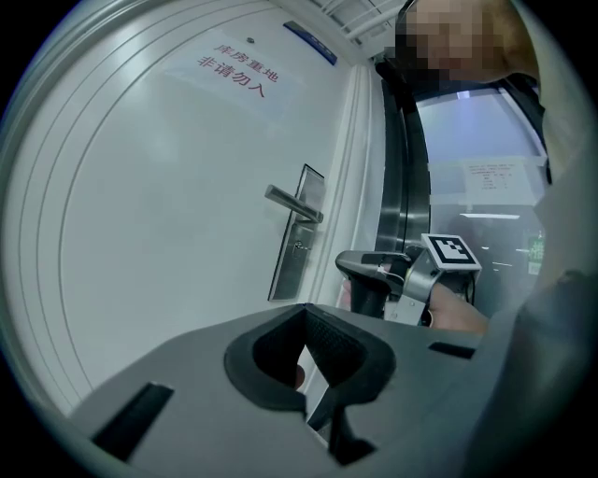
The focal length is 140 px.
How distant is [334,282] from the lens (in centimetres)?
35.2

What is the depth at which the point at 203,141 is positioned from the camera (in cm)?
19.0

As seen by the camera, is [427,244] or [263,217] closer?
[427,244]

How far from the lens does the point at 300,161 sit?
31.6cm

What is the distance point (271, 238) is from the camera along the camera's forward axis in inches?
11.33

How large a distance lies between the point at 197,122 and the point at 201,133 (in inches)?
1.02

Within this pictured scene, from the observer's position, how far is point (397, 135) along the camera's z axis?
0.599 m

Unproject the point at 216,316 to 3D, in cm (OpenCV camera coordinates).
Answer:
(-16.1, 14.9, 22.6)

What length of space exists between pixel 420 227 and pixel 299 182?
61.1 centimetres

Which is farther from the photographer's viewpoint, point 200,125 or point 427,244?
point 200,125

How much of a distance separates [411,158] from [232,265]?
1.013 meters

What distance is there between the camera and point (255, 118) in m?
0.239

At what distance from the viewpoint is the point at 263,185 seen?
26.8 cm

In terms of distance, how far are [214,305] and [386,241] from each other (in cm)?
64.7

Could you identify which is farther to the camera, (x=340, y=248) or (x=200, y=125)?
(x=340, y=248)

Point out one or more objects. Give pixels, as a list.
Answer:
- door (141, 234)

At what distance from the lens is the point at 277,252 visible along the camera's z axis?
0.299 meters

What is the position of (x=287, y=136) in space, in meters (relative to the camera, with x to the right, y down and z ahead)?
(-0.031, -0.239, 0.289)
